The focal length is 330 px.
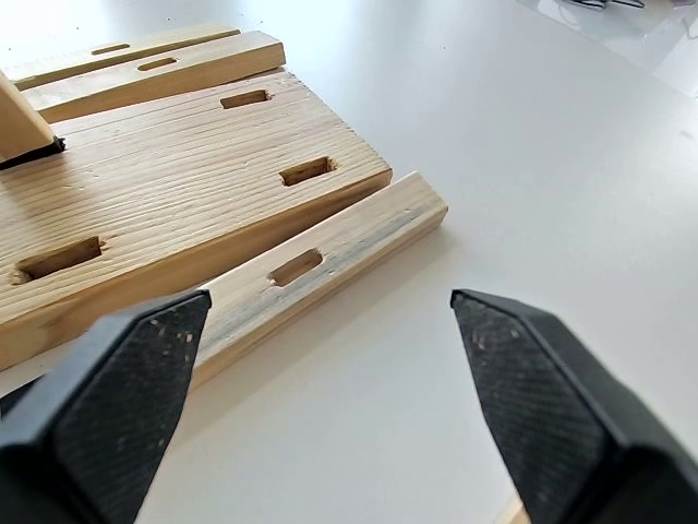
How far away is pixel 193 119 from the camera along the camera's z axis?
207 millimetres

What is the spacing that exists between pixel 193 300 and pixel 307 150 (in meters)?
0.140

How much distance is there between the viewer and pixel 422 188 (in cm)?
19.8

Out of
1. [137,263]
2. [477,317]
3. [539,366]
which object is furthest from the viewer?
[137,263]

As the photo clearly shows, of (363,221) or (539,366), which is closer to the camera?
(539,366)

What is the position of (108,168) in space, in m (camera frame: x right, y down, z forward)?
(-0.125, -0.060, 0.178)

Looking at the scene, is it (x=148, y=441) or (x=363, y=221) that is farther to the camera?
(x=363, y=221)

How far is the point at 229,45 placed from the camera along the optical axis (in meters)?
0.259

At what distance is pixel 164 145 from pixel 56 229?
0.239 feet

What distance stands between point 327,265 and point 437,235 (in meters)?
0.081

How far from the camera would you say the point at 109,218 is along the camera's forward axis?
0.159m

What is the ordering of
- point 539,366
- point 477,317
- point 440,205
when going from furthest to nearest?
point 440,205 → point 477,317 → point 539,366

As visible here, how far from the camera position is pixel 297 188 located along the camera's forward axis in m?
0.182

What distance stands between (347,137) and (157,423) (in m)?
0.189

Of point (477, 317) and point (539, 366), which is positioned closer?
point (539, 366)

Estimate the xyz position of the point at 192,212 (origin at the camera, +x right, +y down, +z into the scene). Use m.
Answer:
(-0.075, -0.034, 0.166)

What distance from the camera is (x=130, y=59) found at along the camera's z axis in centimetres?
24.8

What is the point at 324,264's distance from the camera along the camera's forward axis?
162mm

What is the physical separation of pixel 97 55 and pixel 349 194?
0.753 feet

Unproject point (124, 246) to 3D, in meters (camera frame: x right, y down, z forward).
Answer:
(-0.099, -0.015, 0.151)

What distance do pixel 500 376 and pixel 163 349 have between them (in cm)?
7.6

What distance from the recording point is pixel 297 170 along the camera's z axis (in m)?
0.193

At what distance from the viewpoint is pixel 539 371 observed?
6.1 centimetres
